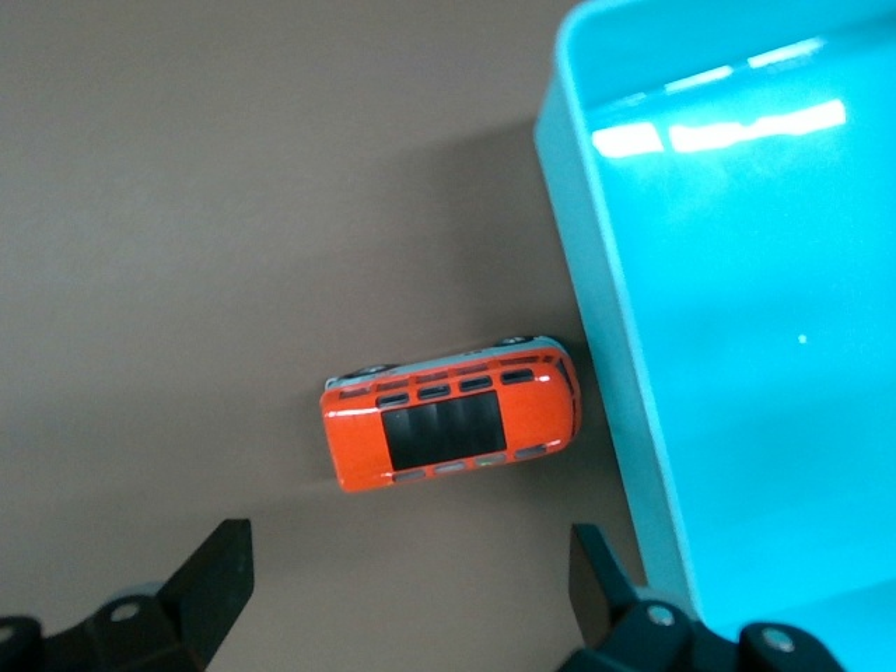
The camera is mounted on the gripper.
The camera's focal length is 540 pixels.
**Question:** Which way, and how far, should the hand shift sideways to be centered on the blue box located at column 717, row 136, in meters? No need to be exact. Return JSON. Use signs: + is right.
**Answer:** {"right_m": 0.15}

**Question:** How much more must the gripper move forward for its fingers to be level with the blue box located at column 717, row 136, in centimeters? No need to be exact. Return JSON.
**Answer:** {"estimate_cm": 13}

